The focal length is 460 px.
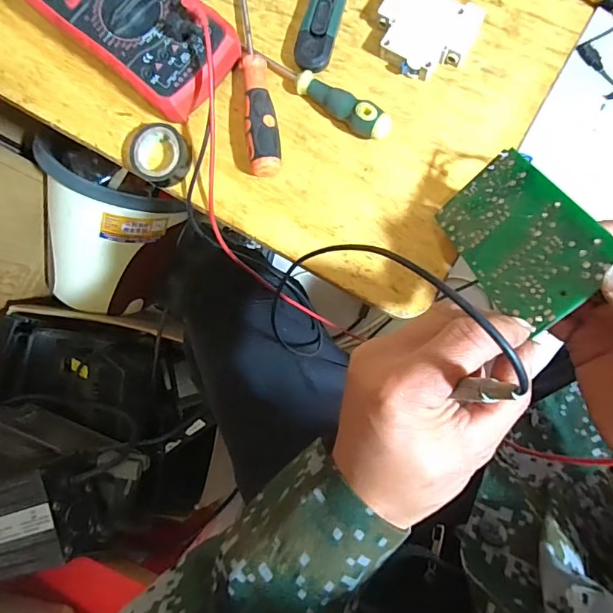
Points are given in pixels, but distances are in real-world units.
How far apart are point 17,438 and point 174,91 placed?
551 millimetres

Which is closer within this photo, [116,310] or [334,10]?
[334,10]

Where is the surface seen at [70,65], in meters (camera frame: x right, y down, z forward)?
(-0.205, -0.211, 0.395)

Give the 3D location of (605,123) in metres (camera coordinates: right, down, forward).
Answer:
(0.588, -0.360, 0.849)

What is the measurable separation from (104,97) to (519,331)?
1.240 feet

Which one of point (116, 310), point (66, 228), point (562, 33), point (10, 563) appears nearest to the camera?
point (562, 33)

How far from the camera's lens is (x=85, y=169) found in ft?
2.248

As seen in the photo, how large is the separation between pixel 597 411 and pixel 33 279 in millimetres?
876

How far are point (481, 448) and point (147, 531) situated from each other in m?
0.608

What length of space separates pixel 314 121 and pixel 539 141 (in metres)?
0.693

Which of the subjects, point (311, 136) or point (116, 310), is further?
point (116, 310)

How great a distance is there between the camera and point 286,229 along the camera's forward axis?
1.190ft

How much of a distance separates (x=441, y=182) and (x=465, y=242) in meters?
0.074

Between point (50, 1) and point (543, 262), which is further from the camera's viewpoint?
point (50, 1)

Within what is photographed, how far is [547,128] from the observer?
2.806 ft

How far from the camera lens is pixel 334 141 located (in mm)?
363

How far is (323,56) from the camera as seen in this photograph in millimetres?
356

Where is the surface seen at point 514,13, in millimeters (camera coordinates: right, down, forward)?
(169, -238, 348)

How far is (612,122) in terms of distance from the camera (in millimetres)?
848

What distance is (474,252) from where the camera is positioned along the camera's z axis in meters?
0.291

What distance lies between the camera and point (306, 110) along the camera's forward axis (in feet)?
1.205

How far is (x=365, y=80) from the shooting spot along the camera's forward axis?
1.189ft

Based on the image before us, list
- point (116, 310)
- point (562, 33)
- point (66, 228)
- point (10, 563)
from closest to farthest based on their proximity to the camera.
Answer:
point (562, 33)
point (10, 563)
point (66, 228)
point (116, 310)
